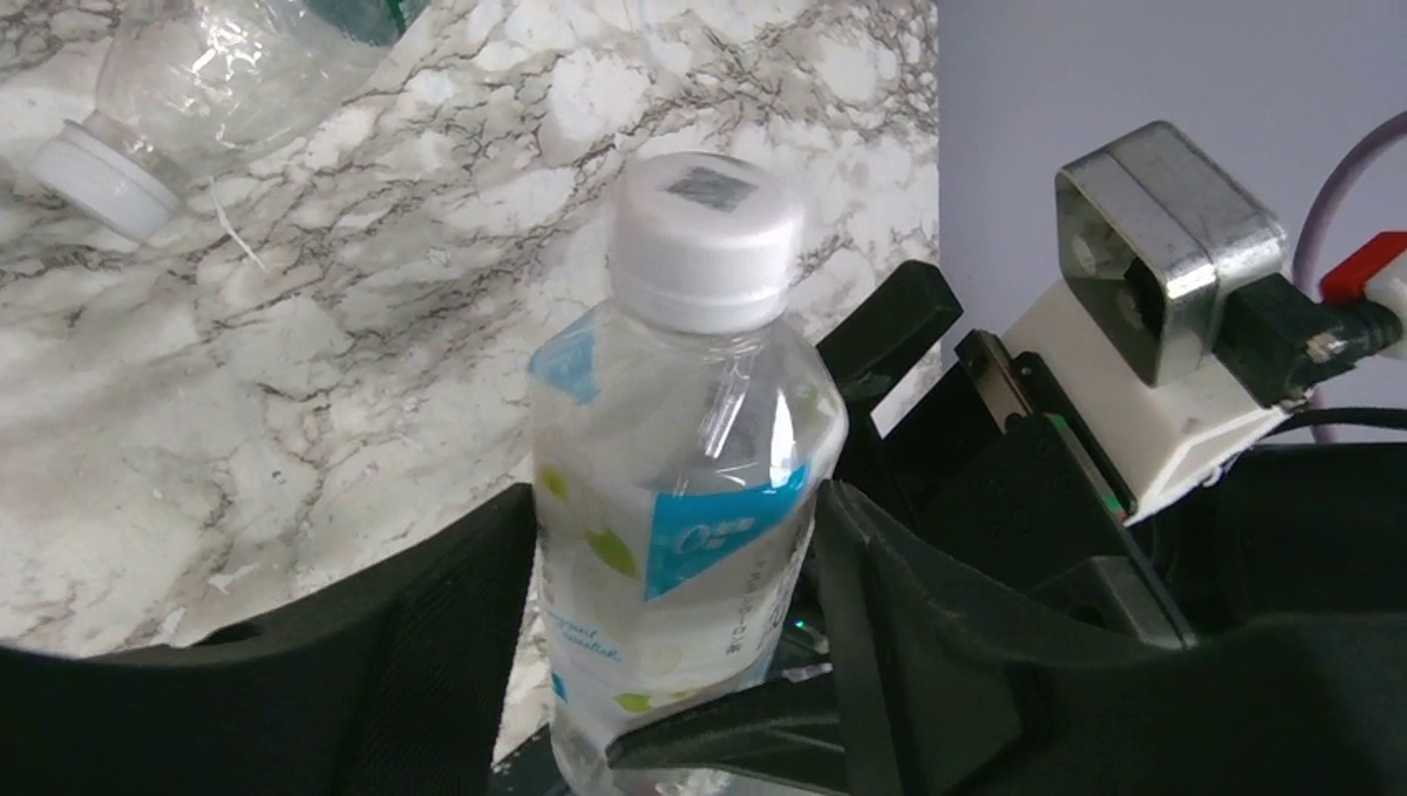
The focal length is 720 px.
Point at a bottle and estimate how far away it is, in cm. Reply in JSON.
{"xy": [681, 393], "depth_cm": 12.3}
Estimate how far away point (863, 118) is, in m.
0.55
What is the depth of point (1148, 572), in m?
0.14
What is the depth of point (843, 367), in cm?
20.2
